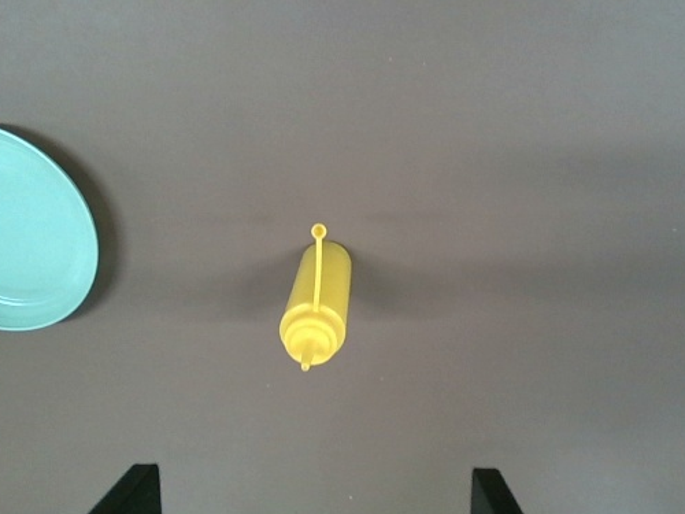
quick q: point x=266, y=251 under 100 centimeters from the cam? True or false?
true
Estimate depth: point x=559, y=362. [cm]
53.5 centimeters
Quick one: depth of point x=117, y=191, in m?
0.493 meters
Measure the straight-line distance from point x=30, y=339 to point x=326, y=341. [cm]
36.6 centimeters
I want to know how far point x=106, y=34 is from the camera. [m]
0.447 meters
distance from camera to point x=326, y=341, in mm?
365 millimeters
